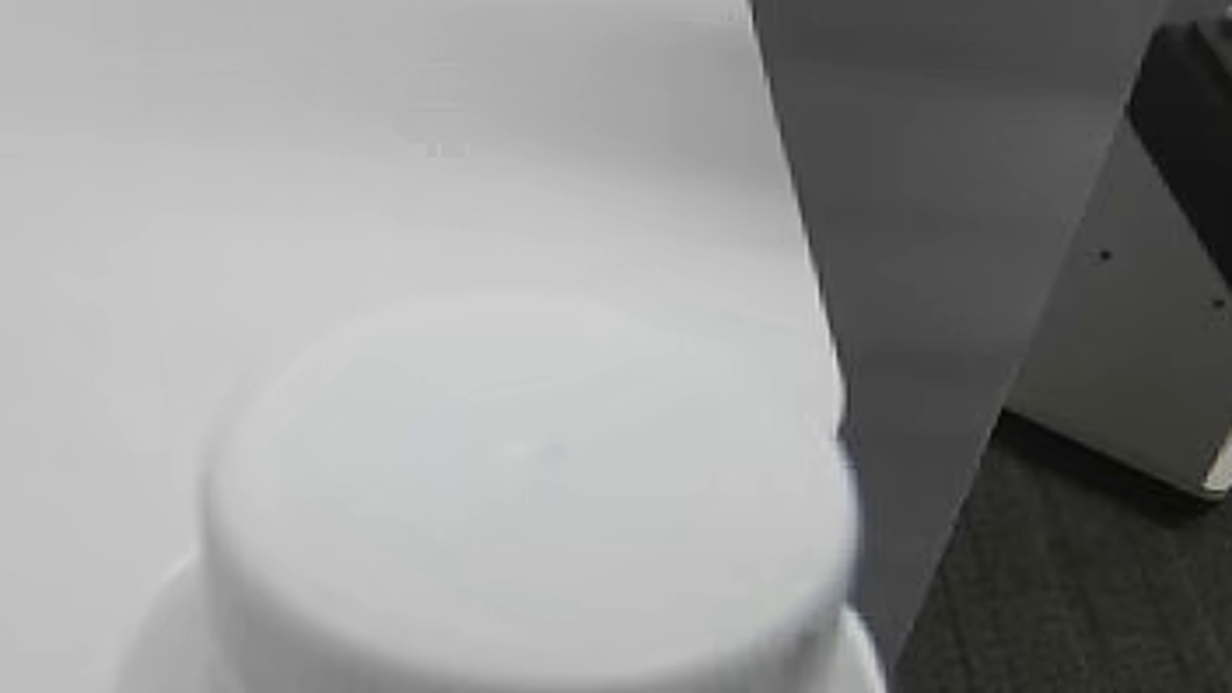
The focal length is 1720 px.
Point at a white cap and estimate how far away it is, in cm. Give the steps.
Location: (533, 540)
Edges: (203, 527), (828, 666)
Apparent span = √((828 − 203)² + (666 − 527)²) = 640 px
Real span ≈ 3.7 cm
Distance from the camera = focal length × real span ÷ apparent span = 1720 × 3.7 ÷ 640 = 9.9 cm
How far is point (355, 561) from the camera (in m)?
0.095
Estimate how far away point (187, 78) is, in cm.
37.5
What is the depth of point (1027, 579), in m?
1.289
